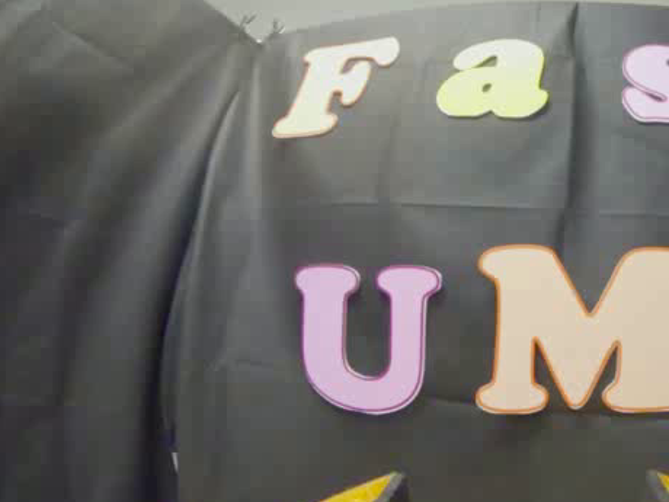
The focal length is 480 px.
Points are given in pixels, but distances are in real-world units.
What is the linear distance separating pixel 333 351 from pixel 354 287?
0.457 feet

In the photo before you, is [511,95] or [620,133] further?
[511,95]

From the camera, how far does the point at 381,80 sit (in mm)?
1040

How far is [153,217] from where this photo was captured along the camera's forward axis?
107.3 centimetres

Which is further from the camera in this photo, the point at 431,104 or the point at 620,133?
the point at 431,104

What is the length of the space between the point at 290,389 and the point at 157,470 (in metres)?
0.443

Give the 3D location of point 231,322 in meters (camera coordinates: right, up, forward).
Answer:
(-0.230, -0.164, 1.015)

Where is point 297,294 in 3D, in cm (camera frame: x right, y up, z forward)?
(-7.6, -9.5, 95.2)

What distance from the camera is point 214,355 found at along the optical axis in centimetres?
101.4

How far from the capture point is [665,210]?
654 mm

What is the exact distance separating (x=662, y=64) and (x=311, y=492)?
1.215 meters

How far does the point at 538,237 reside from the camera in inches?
29.33

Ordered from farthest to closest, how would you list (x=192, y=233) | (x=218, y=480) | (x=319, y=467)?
(x=192, y=233) → (x=218, y=480) → (x=319, y=467)

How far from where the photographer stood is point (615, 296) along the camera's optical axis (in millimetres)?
646

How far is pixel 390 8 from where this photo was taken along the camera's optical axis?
1.972m

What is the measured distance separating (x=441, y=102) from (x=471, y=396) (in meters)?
0.664

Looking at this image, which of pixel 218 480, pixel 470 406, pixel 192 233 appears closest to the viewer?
pixel 470 406

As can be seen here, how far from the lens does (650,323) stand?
606mm

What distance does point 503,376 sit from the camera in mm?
702

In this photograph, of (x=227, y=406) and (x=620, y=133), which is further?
(x=227, y=406)

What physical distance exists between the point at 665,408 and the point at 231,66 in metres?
1.416

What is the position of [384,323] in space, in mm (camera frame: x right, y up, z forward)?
(87, -146, 839)

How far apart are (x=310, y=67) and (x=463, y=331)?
2.813 feet
